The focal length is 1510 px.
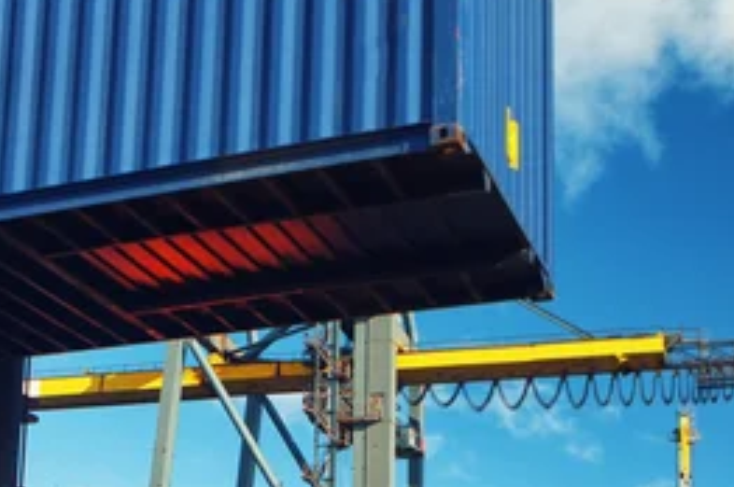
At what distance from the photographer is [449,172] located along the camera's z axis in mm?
11169

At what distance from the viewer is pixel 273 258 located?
1314 cm

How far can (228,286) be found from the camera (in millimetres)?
13675

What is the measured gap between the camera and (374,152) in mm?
10661

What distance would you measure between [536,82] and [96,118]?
160 inches

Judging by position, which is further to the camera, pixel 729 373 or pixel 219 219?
pixel 729 373

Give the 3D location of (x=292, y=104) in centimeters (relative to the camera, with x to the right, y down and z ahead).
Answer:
(-54, -99, 1096)

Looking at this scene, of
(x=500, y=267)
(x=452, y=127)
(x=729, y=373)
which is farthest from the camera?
(x=729, y=373)

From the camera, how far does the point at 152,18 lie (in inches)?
458

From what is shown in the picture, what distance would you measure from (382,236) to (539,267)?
4.59ft

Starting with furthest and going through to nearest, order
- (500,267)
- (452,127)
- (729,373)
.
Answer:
(729,373) → (500,267) → (452,127)

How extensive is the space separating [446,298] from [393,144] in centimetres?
320

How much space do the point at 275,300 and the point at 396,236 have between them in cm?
189

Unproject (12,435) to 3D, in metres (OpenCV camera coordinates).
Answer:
(-3.33, 1.80, 14.06)

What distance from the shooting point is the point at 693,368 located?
146 ft

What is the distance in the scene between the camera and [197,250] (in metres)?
13.0

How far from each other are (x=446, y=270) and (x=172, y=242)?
2.32 meters

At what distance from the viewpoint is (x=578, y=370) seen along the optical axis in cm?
4521

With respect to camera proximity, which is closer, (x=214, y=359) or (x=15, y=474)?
(x=15, y=474)

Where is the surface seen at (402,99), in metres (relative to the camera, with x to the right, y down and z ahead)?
(0.24, -1.00, 10.65)

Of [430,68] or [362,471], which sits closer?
[430,68]

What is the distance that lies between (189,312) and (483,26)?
4323 mm

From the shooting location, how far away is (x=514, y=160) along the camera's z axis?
12.0 m
